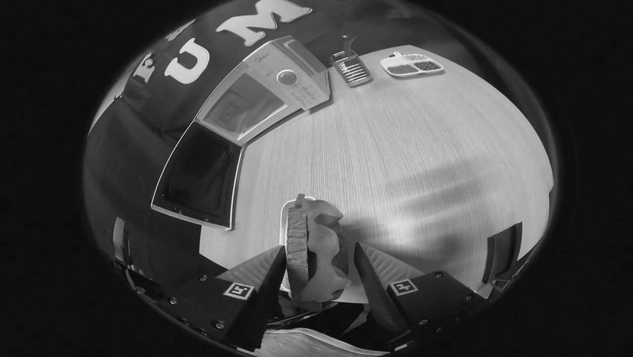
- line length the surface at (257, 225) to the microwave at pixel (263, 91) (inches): 15
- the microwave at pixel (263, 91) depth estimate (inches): 13
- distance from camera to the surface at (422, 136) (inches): 8
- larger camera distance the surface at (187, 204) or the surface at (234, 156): surface at (234, 156)
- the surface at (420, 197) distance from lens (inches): 7
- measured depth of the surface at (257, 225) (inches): 13
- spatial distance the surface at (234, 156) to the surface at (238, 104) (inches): 8
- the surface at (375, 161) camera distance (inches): 9
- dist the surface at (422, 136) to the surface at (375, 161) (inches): 4
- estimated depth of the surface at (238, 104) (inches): 14
